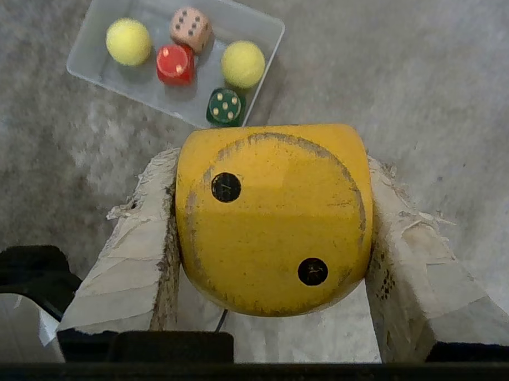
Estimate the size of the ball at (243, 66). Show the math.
True size ≈ 6.5 cm
Endpoints: (243, 41), (243, 88)
Size in pixels = 88 − 41 = 47 px
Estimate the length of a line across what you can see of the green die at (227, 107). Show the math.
True size ≈ 5.4 cm
Endpoints: (208, 103), (245, 111)
Size in pixels = √((245 − 208)² + (111 − 103)²) = 38 px
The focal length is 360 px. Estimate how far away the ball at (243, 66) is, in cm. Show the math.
Depth = focal length × true size ÷ size in pixels = 360 × 6.5 ÷ 47 = 49.8 cm
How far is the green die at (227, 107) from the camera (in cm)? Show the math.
Depth = focal length × true size ÷ size in pixels = 360 × 5.4 ÷ 38 = 51.2 cm
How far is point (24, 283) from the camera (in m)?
0.336
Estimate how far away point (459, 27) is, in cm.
54.5
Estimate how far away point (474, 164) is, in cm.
54.6
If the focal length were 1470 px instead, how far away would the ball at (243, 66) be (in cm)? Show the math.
Depth = focal length × true size ÷ size in pixels = 1470 × 6.5 ÷ 47 = 203.3 cm
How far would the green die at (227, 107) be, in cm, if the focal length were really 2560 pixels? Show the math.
Depth = focal length × true size ÷ size in pixels = 2560 × 5.4 ÷ 38 = 363.8 cm
